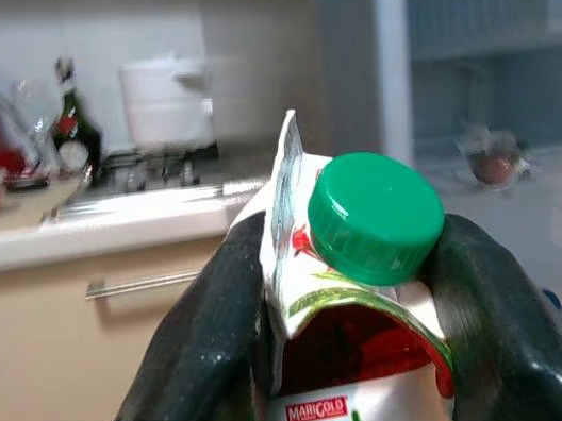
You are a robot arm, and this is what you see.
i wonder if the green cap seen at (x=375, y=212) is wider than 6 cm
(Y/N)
N
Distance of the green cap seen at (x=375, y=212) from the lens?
Somewhere near 7.7 cm.
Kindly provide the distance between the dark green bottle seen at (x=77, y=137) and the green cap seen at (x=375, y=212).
About 99.3 cm.
